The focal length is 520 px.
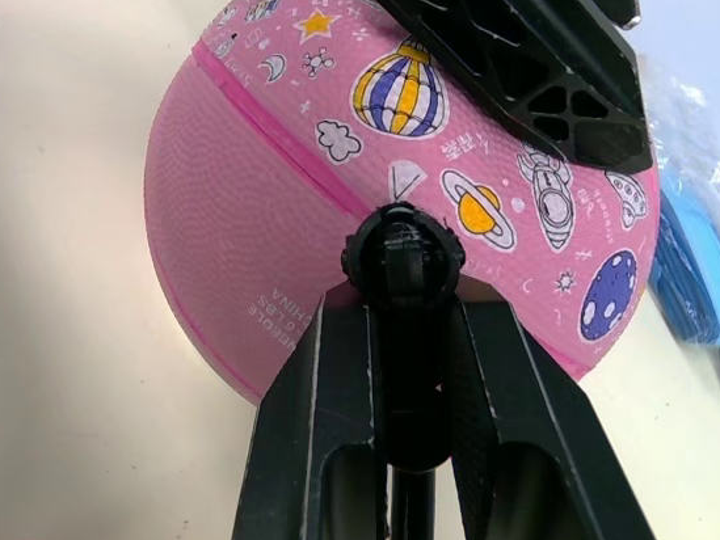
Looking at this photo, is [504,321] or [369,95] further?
[369,95]

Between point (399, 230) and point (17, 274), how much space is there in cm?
17.3

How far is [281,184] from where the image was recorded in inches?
4.02

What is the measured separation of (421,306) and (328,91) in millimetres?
49

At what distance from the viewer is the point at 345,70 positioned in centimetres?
10.2

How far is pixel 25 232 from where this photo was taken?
19.8cm

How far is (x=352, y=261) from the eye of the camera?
0.267ft

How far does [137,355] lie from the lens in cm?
20.0

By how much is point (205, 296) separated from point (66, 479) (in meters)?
0.10

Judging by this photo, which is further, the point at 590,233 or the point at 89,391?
the point at 89,391

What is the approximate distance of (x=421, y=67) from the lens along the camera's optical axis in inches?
4.15

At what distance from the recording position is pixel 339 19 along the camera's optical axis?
10.8 centimetres

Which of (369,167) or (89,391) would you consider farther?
(89,391)

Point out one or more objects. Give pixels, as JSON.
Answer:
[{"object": "needle", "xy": [401, 254]}]

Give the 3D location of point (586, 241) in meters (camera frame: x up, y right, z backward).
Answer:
(0.006, 0.051, -0.117)

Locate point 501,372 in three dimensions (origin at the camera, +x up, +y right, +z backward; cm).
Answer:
(-1.3, 1.8, -6.6)

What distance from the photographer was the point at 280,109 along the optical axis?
0.337ft

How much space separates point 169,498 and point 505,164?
16.2 cm
